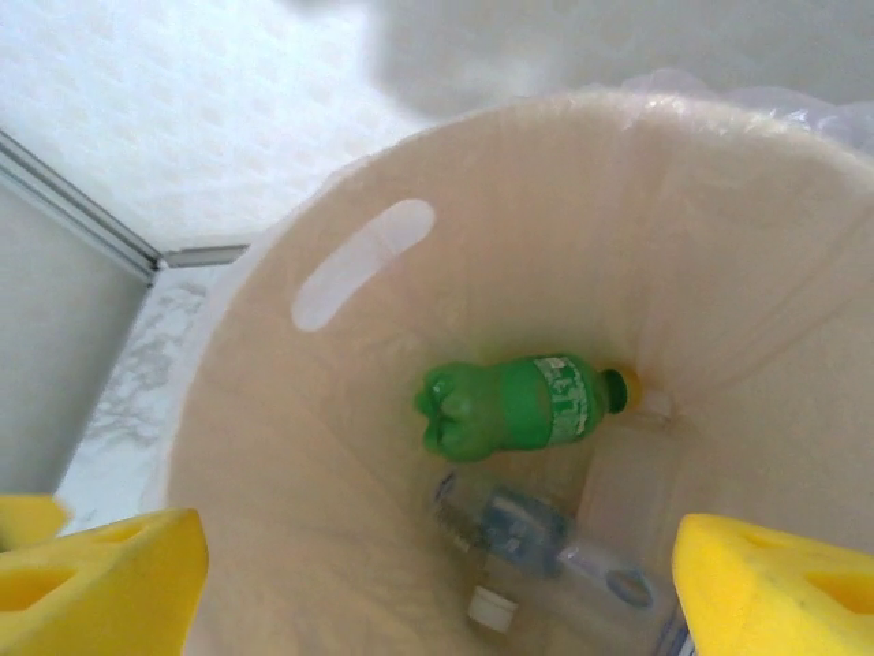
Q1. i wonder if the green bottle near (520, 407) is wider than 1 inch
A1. Yes.

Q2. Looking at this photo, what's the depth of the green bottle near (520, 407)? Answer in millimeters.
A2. 326 millimeters.

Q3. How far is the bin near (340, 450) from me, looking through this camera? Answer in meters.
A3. 0.293 meters.

